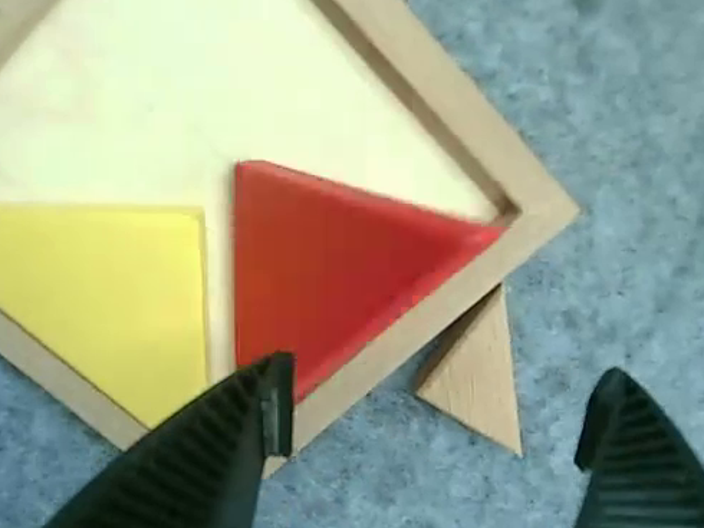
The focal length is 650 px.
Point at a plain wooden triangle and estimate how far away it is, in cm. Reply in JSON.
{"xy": [477, 372], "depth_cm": 15.6}
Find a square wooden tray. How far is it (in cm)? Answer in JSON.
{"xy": [421, 63], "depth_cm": 13.5}
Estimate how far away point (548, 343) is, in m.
0.165
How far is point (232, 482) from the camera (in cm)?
9.2
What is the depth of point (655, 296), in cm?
16.2
